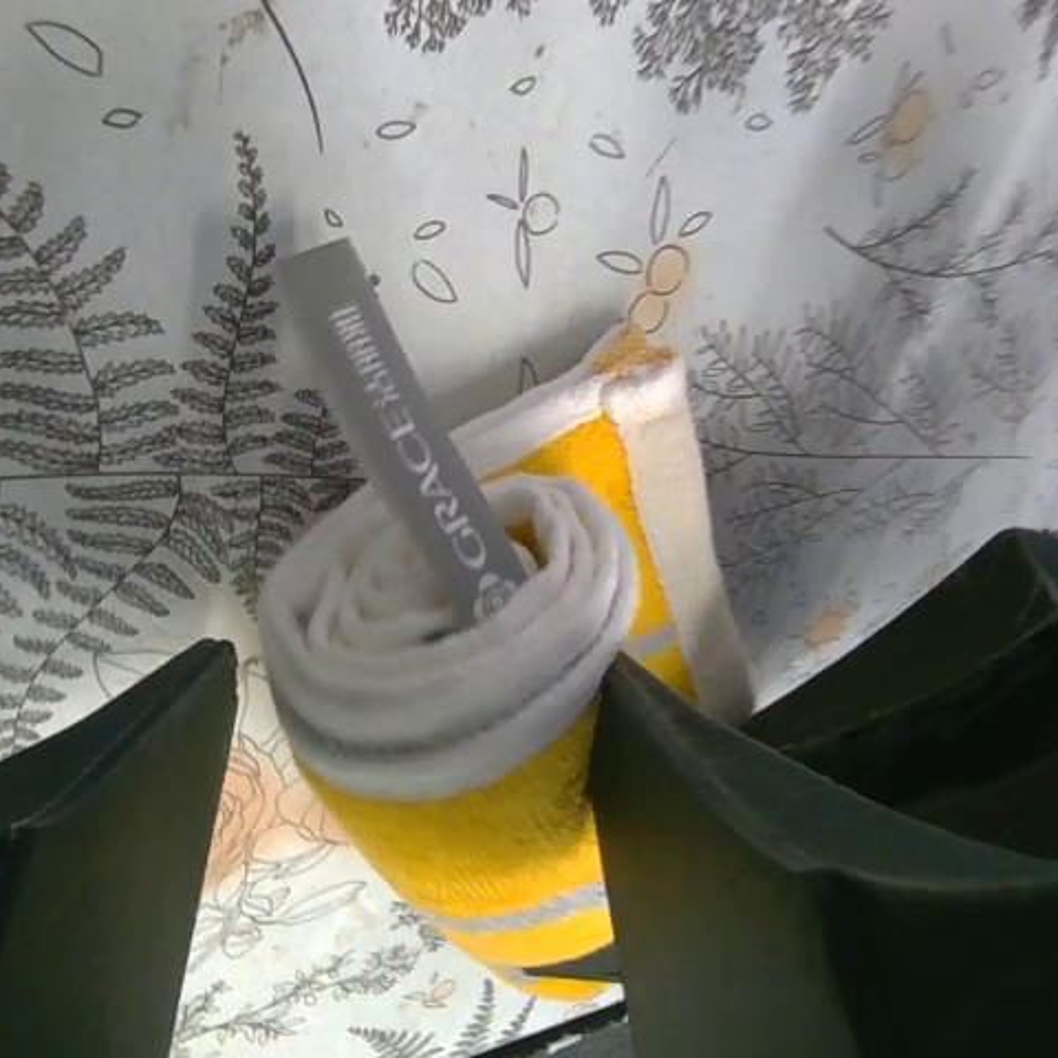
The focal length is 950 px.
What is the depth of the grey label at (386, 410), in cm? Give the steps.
Physical size ≈ 5.5 cm
Endpoints: (302, 253), (493, 611)
Apparent size = √((493 − 302)² + (611 − 253)²) = 406 px
Distance from the camera = focal length × physical size ÷ apparent size = 950 × 5.5 ÷ 406 = 12.9 cm
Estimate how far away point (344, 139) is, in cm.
12.7
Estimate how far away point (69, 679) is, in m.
0.147
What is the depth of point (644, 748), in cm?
10.6
